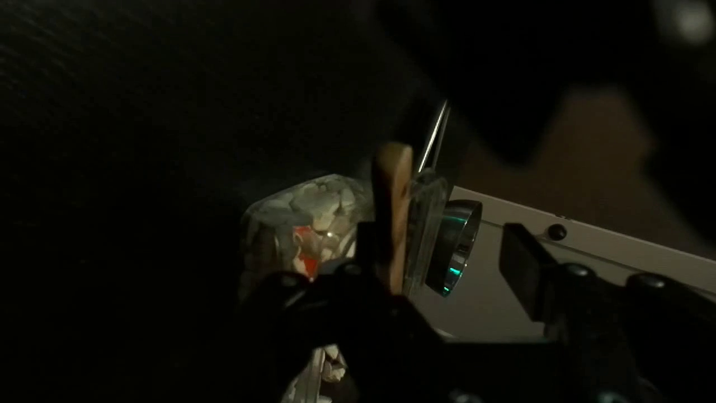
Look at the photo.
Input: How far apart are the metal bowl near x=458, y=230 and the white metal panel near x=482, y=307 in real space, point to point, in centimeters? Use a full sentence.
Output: In the real scene, the metal bowl near x=458, y=230 and the white metal panel near x=482, y=307 are separated by 159.6 cm, point to point.
